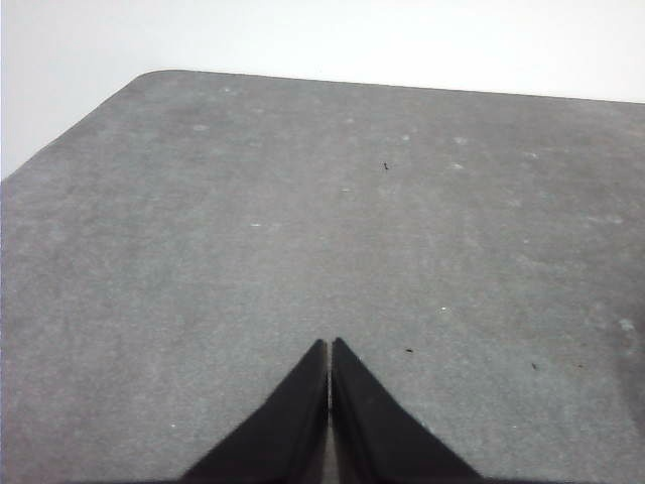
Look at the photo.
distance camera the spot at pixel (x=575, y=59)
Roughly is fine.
The camera is 67 cm from the spot at pixel (x=575, y=59).
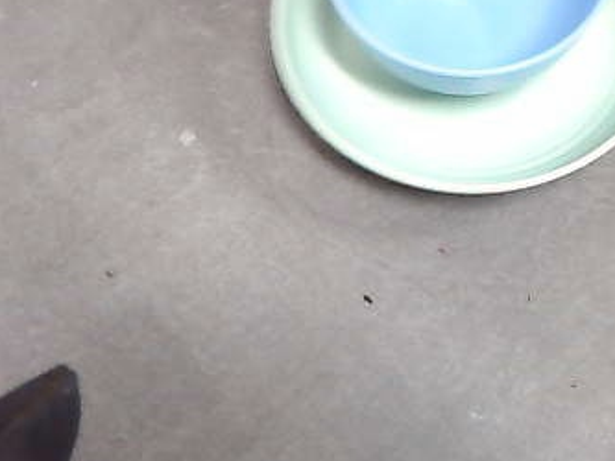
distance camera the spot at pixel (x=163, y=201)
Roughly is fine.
The camera is 43 cm from the spot at pixel (x=163, y=201).
